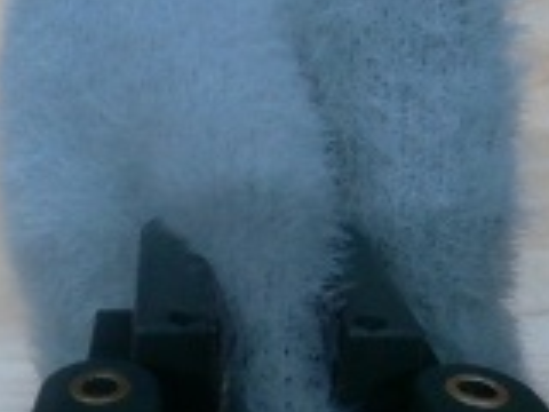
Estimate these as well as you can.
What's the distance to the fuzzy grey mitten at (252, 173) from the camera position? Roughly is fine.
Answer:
9 cm
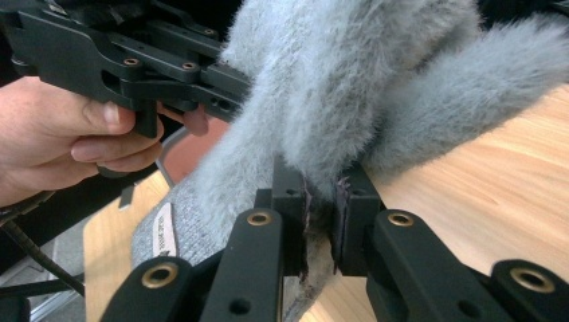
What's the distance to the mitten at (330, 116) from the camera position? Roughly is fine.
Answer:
9 cm
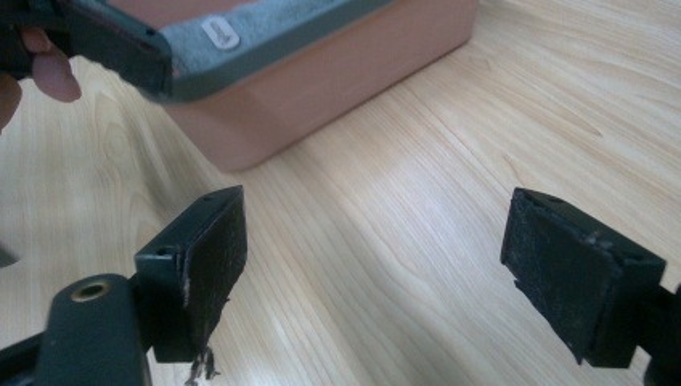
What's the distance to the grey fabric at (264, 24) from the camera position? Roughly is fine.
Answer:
19 cm
